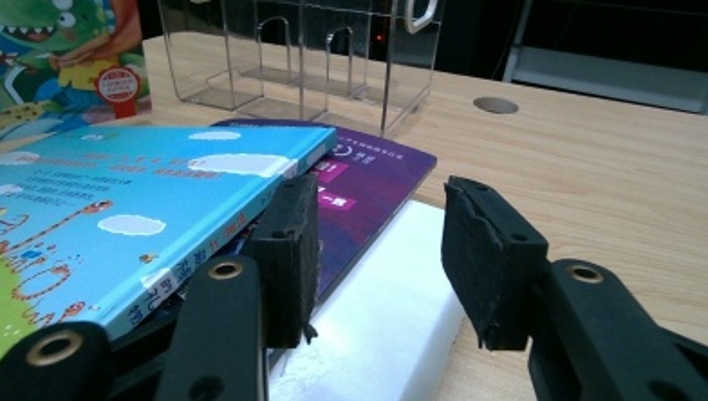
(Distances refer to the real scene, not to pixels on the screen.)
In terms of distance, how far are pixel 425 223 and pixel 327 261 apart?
0.061 m

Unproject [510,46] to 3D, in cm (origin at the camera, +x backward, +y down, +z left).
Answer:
(-170.2, -67.5, -68.3)

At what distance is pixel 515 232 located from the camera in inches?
2.98

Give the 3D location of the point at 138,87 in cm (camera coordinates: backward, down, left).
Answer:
(-36.0, -10.5, 20.1)

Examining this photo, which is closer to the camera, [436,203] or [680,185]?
[436,203]

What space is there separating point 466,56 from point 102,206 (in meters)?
1.654

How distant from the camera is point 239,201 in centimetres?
17.0

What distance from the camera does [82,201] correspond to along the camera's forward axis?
196 mm

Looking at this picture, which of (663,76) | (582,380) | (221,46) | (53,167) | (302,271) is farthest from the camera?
(663,76)

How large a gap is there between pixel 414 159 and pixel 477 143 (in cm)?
14.7

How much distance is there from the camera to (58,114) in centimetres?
32.7

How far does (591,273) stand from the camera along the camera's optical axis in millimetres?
70

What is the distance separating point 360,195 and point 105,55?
27.4 cm

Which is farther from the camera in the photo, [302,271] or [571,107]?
[571,107]

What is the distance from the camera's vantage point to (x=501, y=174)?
320 mm

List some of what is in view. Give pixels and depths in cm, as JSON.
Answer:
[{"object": "white book", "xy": [383, 331], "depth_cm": 14.9}]

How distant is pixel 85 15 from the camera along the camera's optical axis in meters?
0.306

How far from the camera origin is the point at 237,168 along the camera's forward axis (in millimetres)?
199
